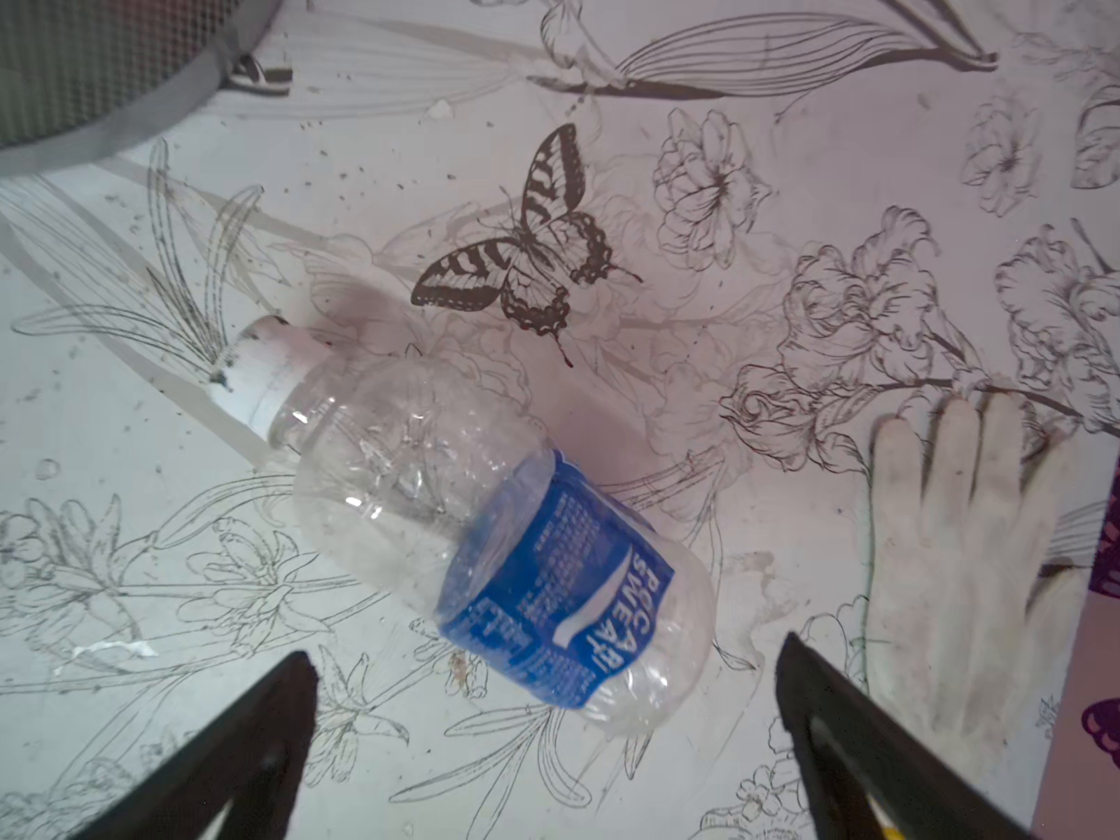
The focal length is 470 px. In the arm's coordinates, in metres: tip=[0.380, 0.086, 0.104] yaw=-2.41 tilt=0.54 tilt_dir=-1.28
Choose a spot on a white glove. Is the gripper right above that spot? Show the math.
White glove: at (955, 553)
Spot straight below the gripper: (518, 615)
Offset right in the image ≈ 0.236 m
Offset up in the image ≈ -0.013 m, ignoring height (the point only appears above the landing spot because of the viewpoint)
Image right, in the arm's axes = (cos(yaw), sin(yaw)) = (cos(-2.41), sin(-2.41)) = (-0.744, -0.668)
Image up, in the arm's axes = (-sin(yaw), cos(yaw)) = (0.668, -0.744)
Move = offset right × image right + offset up × image up = 0.236 × (-0.744, -0.668) + (-0.013) × (0.668, -0.744) = (-0.184, -0.148) m
Goal = tip + move = (0.380, 0.086) + (-0.184, -0.148) = (0.196, -0.062) m
Distance to move = √((-0.184)² + (-0.148)²) = 0.236 m
Lined up (within 0.02 m)? 0.236 ≥ 0.02, so no
